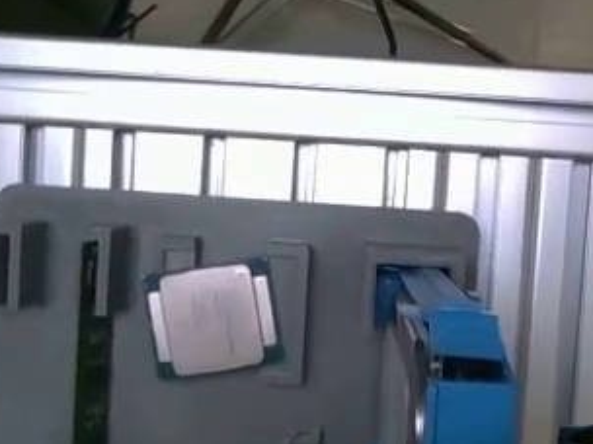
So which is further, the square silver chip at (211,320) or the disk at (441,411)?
the square silver chip
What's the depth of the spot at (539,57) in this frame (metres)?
approximately 1.088 metres
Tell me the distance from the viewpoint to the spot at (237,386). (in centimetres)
approximately 33.1 centimetres
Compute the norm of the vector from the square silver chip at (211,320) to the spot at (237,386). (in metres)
approximately 0.033 metres
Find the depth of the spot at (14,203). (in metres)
approximately 0.341 metres
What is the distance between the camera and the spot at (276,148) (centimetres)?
approximately 34.0 centimetres
